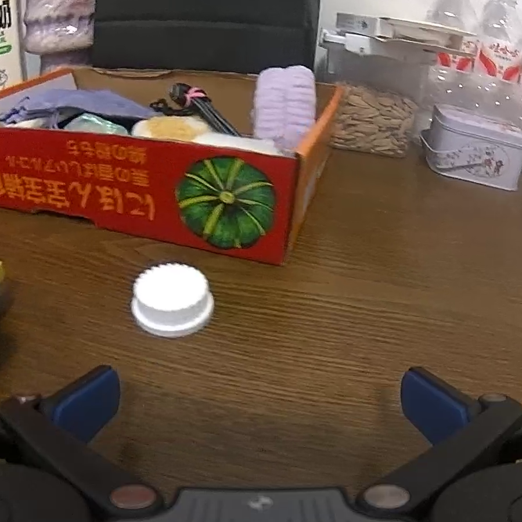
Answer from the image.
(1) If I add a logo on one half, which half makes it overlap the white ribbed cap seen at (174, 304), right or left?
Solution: Left
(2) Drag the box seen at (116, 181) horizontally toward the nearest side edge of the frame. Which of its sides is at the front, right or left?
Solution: Left
